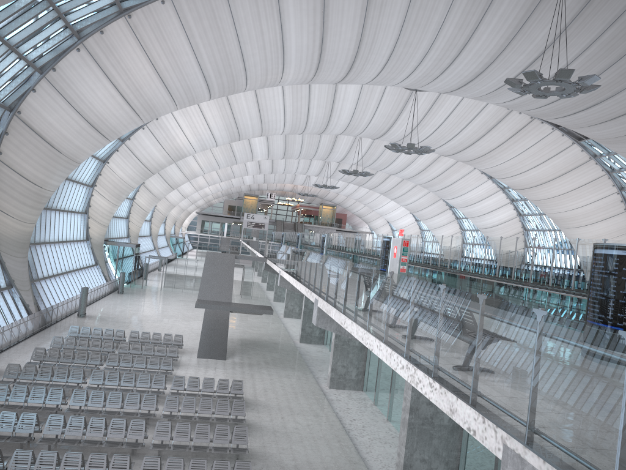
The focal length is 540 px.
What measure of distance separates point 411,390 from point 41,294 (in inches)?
1022

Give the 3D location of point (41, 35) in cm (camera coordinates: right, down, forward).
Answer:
(-1083, -795, 2160)

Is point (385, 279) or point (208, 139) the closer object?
point (385, 279)

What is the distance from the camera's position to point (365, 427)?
1951 cm

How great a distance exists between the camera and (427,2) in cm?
2591

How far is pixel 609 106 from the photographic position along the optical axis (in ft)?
106

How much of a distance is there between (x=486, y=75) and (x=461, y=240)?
50.1 ft

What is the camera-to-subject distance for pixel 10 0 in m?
14.6

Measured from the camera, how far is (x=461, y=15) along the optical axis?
87.8 feet

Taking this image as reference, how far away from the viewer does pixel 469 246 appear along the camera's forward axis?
775 inches

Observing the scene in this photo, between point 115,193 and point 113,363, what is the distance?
87.1ft

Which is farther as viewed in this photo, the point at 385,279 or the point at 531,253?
the point at 531,253

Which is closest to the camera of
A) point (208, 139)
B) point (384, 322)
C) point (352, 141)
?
point (384, 322)

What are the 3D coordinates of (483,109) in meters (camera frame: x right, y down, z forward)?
(14.16, -10.41, 44.93)

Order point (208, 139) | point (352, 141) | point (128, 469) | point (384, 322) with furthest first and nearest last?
point (352, 141)
point (208, 139)
point (128, 469)
point (384, 322)

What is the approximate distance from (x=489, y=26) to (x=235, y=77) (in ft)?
44.2

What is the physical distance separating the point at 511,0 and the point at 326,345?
2140cm

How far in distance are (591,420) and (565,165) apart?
50030mm

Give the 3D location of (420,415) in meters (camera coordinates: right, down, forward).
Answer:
(2.84, 4.74, 14.27)

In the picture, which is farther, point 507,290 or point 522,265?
point 522,265

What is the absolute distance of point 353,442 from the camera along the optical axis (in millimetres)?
17913

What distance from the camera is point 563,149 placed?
1855 inches

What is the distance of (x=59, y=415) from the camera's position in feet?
48.2
